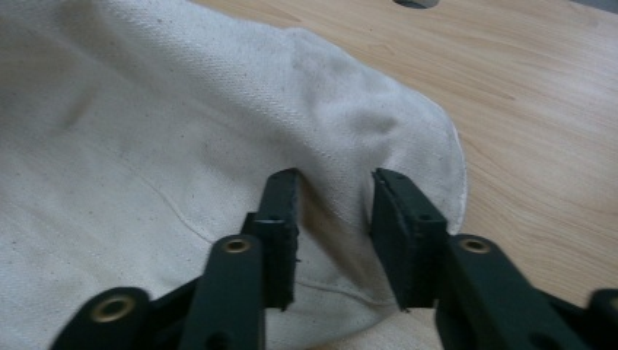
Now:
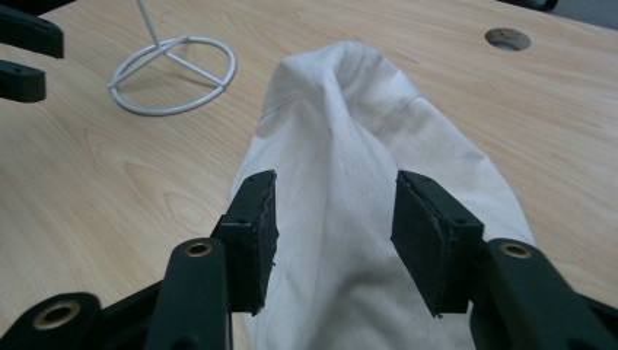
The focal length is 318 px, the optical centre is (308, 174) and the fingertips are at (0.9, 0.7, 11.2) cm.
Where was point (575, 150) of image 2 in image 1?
[482, 129]
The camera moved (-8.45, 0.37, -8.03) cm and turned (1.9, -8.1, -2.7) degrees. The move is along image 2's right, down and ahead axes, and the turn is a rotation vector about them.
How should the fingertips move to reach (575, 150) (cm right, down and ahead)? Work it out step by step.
Same point in image 1: (482, 129)
Lens distortion: small
Corrected for the turn = (482, 129) rotated by (-1.9, 8.1, 2.7) degrees = (547, 146)
Shift in x = 547 - 575 = -28 px
Pixels from centre = 547 - 308 = 239 px
Depth = (focal length * move right - pixels from centre * move ahead) / shift = (318 * (-8.45) - 239 * (-8.03)) / (-28) = (-2687.1 - (-1919.17)) / (-28) = -767.93 / (-28) = 27.4 cm
Right of the camera: about 23.2 cm
Down from the camera: about -2.1 cm
Offset = (right, down, depth) - fingertips = (23.2, -2.1, 27.4) - (0.9, 0.7, 11.2) = (22.3, -2.8, 16.2) cm
If I closed now, would that point be between the fingertips? no
